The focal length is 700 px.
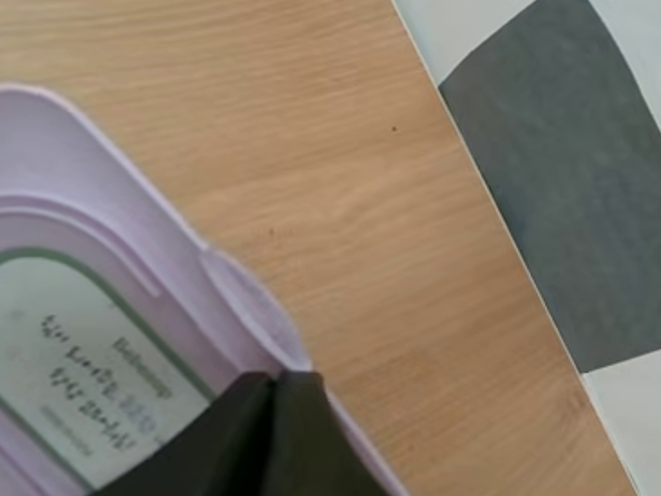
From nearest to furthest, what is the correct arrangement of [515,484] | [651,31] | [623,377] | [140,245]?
[140,245]
[651,31]
[515,484]
[623,377]

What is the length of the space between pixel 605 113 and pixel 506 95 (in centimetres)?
5.1

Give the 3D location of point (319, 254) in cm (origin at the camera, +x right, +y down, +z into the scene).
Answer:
(-0.4, 0.2, 28.3)

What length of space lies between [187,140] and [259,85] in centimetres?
4.5

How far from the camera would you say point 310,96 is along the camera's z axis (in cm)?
30.9

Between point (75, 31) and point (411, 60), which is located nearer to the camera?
point (75, 31)

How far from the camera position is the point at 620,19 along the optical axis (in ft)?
0.878

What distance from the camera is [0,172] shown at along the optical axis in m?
0.121

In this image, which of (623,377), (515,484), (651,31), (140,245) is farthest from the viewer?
(623,377)

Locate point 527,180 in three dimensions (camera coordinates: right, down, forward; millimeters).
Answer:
(92, -32, 322)

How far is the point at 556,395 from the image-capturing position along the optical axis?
1.014ft

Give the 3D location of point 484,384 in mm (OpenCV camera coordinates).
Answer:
(65, 57, 295)

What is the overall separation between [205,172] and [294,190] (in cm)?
3.7

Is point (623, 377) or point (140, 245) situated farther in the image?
point (623, 377)

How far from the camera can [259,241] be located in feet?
0.898

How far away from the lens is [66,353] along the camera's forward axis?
0.415 feet

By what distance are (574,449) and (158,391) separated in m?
0.231

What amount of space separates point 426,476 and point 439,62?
0.637 feet

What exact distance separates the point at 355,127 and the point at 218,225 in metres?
0.084

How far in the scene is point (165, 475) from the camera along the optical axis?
8.1 centimetres

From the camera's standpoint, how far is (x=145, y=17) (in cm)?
28.7

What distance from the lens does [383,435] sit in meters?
0.267

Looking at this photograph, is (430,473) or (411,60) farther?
(411,60)
